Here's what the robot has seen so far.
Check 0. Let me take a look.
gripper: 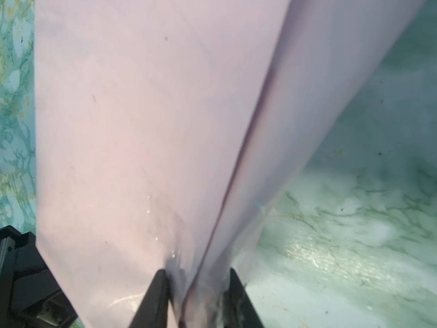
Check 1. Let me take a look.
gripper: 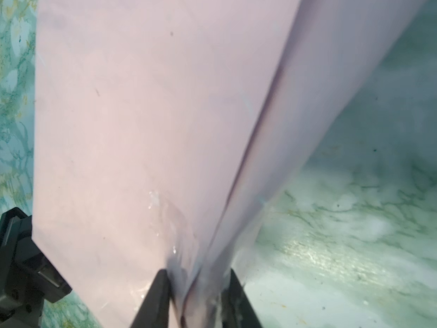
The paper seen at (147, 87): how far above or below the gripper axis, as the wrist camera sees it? 0.068 meters up
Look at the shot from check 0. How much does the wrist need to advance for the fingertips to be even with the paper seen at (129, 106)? Approximately 0.023 meters
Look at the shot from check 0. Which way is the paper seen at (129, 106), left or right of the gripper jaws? Left
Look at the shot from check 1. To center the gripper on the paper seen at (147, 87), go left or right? Left
